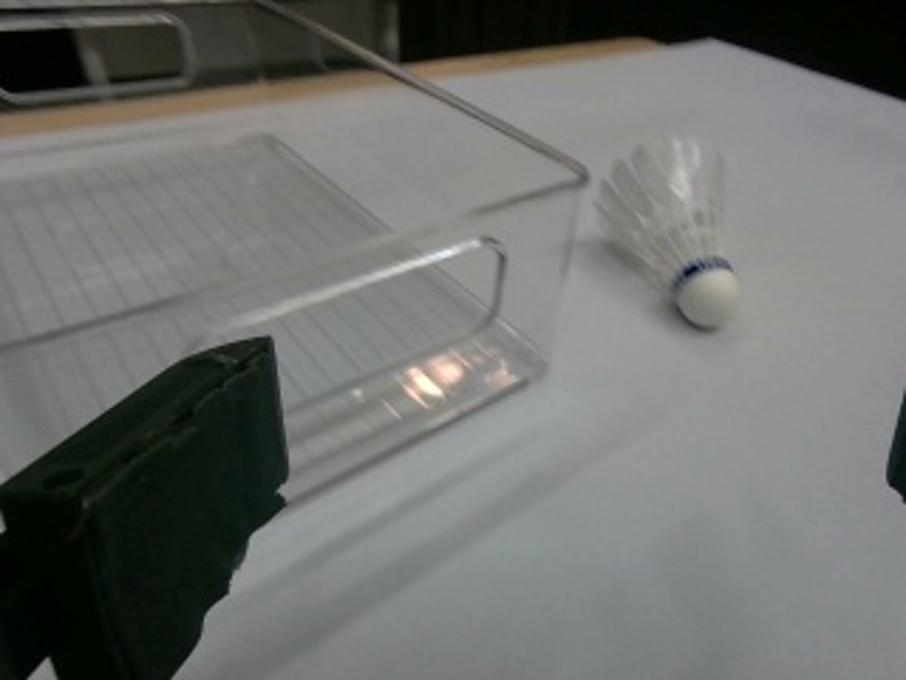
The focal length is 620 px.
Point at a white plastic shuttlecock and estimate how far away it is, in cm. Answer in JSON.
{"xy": [661, 202], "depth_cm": 26.9}
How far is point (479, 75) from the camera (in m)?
0.491
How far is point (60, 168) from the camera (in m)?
0.309
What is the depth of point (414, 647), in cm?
14.9
